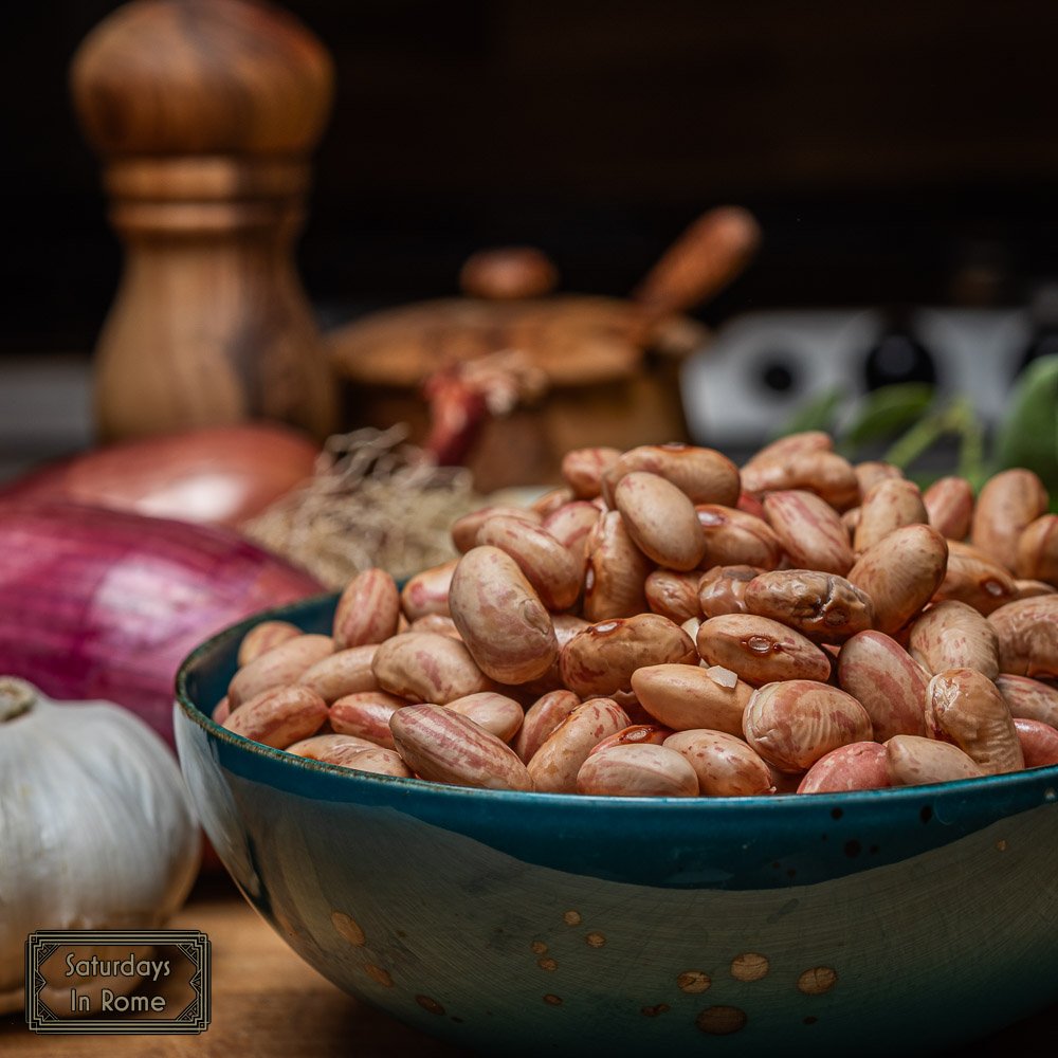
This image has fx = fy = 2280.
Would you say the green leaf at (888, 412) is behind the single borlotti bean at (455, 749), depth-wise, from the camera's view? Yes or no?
yes
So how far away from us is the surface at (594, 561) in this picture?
The camera is separated from the surface at (594, 561) by 32.4 centimetres.
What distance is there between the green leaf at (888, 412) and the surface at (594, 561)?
From the green leaf at (888, 412) to the surface at (594, 561) it is 15.8 centimetres.
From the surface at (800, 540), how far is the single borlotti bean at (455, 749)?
The 3D distance between the surface at (800, 540) and the single borlotti bean at (455, 749) comes to 6.1 centimetres.
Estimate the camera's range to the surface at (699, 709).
The estimated depth of the surface at (699, 709) from the camera is 30.3 centimetres.
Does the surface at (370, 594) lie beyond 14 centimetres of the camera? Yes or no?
yes
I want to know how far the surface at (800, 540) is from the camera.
Seen from the camera, the surface at (800, 540) lies at a depth of 32.4 centimetres.
